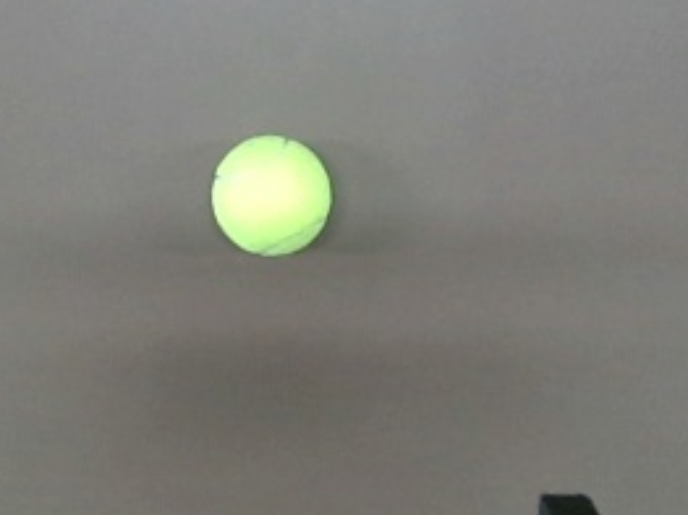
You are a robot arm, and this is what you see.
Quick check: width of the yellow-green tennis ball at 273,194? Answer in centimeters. Looks like 6.4 cm.
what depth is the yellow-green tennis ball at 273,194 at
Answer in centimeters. The camera is 54.0 cm from the yellow-green tennis ball at 273,194.
